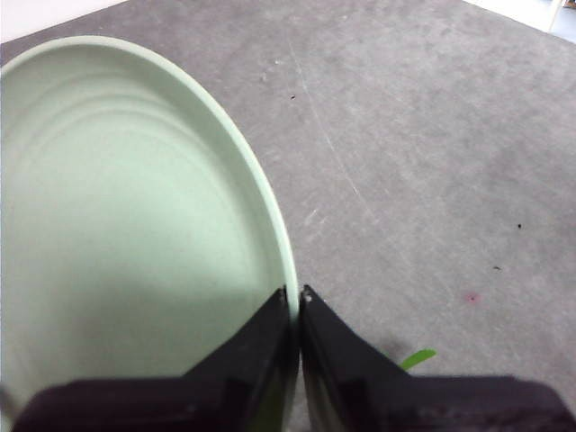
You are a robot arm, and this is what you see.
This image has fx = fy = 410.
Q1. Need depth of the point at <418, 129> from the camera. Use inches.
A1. It's 16.0 inches away.

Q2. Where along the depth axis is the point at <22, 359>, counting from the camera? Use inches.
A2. It's about 6.9 inches away.

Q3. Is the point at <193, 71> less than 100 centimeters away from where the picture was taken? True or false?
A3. true

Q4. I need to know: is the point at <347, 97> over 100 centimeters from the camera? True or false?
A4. false

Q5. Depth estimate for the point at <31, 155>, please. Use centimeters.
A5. 16.8 centimeters from the camera.

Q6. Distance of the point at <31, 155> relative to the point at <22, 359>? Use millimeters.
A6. approx 87 millimeters

